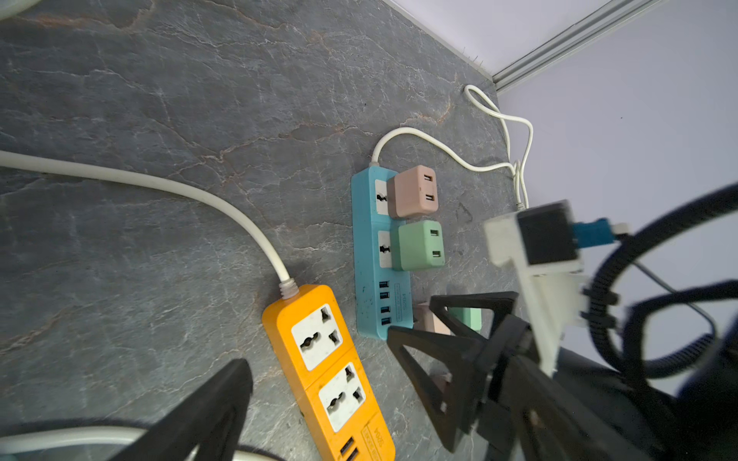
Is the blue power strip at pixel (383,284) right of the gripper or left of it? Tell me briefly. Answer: Right!
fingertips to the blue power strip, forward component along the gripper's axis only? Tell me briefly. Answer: 140 mm or so.
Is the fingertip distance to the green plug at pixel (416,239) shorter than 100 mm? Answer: No
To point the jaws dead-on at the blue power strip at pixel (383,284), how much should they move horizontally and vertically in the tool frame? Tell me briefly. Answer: You'd move 11 mm to the right and 72 mm down.
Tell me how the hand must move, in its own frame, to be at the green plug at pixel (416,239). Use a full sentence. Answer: Move the gripper 41 mm to the right, 28 mm down and 144 mm forward.
